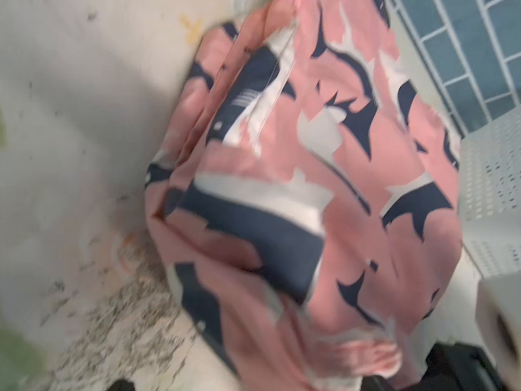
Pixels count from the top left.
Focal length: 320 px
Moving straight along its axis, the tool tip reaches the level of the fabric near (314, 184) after 13.9cm.
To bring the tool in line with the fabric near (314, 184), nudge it right.
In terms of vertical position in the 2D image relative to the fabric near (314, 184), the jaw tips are further down.
